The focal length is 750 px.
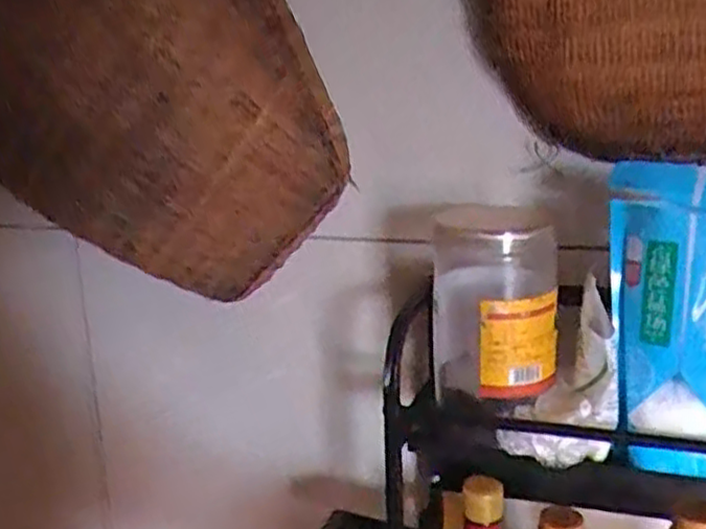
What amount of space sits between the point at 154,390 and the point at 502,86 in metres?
0.493

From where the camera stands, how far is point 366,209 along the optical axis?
0.642 metres

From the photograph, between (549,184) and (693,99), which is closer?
(693,99)

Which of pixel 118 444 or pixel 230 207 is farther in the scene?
pixel 118 444

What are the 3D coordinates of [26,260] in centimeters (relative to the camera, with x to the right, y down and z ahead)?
(-35.4, -0.4, 82.5)

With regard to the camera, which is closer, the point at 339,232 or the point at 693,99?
the point at 693,99

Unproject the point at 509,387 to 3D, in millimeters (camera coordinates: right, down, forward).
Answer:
(105, 82, 497)

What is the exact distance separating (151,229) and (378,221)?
192 mm

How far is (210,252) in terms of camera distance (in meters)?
0.660

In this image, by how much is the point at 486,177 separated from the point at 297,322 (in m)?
0.230

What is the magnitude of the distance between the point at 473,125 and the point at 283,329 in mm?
265

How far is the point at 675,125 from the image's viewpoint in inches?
20.15

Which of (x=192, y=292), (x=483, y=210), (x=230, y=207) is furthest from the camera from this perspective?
(x=192, y=292)

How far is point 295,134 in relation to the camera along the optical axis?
59.8 cm

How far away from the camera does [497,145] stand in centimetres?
60.7

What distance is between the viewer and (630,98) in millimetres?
512

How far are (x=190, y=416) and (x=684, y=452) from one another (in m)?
0.515

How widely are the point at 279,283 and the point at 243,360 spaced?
105mm

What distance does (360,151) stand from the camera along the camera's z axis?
2.059 feet

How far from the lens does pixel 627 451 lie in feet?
1.568

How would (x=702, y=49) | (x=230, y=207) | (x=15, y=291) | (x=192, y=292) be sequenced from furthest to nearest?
(x=15, y=291) > (x=192, y=292) > (x=230, y=207) > (x=702, y=49)

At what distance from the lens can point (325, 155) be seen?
612 mm

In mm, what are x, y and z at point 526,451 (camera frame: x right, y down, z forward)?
(115, 124, 494)
